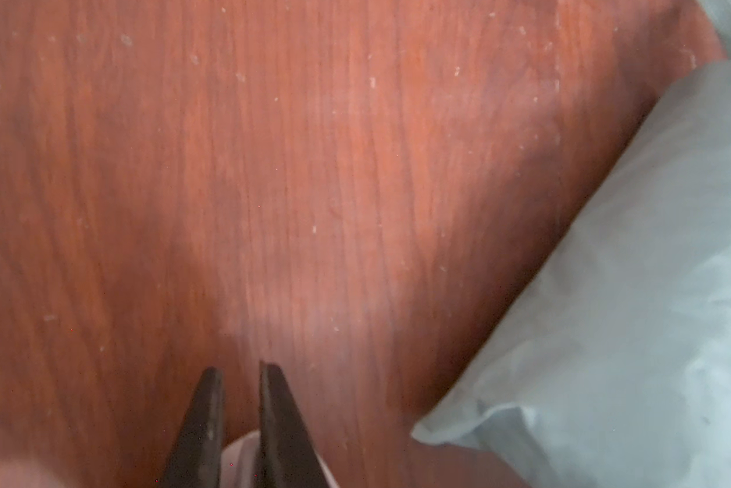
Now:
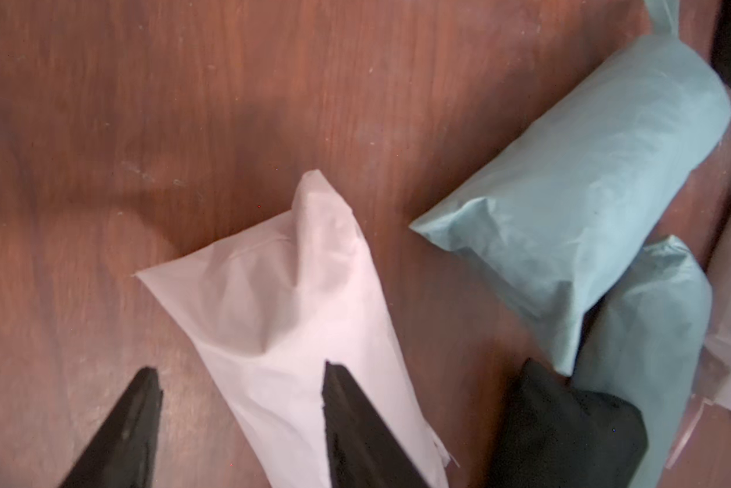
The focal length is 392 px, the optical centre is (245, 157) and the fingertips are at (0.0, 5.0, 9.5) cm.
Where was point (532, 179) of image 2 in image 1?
[589, 363]
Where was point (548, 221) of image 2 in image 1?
[629, 445]
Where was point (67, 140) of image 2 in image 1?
out of view
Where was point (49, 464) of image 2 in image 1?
out of view
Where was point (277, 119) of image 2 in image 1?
[175, 355]
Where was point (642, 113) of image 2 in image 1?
out of view
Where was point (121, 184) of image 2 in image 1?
out of view
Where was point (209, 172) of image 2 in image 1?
[73, 465]
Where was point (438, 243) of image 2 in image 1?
[461, 444]
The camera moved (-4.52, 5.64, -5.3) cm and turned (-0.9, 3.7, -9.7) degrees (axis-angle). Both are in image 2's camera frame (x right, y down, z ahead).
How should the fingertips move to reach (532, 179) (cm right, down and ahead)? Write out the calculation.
Same point in image 1: (589, 363)
Lens distortion: small
With the camera's turn undone = (589, 363) rotated by (0.9, -3.7, 9.7) degrees = (508, 395)
Shift in y = 395 − 179 = 216 px
Pixels from centre = 395 − 157 = 238 px
Depth = (focal length × move down − pixels from centre × move ahead) ÷ shift = (392 × 5.64 − 238 × (-5.3)) ÷ 216 = (2210.88 − (-1261.4)) ÷ 216 = 3472.28 ÷ 216 = 16.1 cm
Right of the camera = (x − centre x) × depth ÷ focal length = (532 − 245) × 16.1 ÷ 392 = 11.8 cm
Down from the camera = (y − centre y) × depth ÷ focal length = (179 − 157) × 16.1 ÷ 392 = 0.9 cm
From the fingertips = (right, down, depth) − fingertips = (11.8, 0.9, 16.1) − (0.0, 5.0, 9.5) = (11.8, -4.1, 6.6) cm
Would the fingertips close on that exact spot? no
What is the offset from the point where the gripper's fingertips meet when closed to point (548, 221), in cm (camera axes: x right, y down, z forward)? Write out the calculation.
Same point in image 1: (629, 445)
Lens distortion: small
With the camera's turn undone = (629, 445) rotated by (0.9, -3.7, 9.7) degrees = (530, 475)
Shift in y = 475 − 221 = 254 px
Pixels from centre = 475 − 157 = 318 px
Depth = (focal length × move down − pixels from centre × move ahead) ÷ shift = (392 × 5.64 − 318 × (-5.3)) ÷ 254 = (2210.88 − (-1685.4)) ÷ 254 = 3896.28 ÷ 254 = 15.3 cm
Right of the camera = (x − centre x) × depth ÷ focal length = (548 − 245) × 15.3 ÷ 392 = 11.8 cm
Down from the camera = (y − centre y) × depth ÷ focal length = (221 − 157) × 15.3 ÷ 392 = 2.5 cm
From the fingertips = (right, down, depth) − fingertips = (11.8, 2.5, 15.3) − (0.0, 5.0, 9.5) = (11.8, -2.5, 5.8) cm
Would the fingertips close on that exact spot? no
